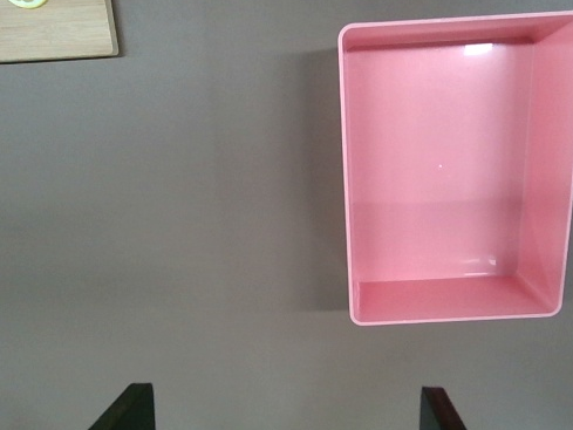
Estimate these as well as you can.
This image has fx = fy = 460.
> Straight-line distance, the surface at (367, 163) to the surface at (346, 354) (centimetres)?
27.3
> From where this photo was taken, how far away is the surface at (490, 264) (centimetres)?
57.8
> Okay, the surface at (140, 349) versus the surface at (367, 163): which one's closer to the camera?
surface at (367, 163)
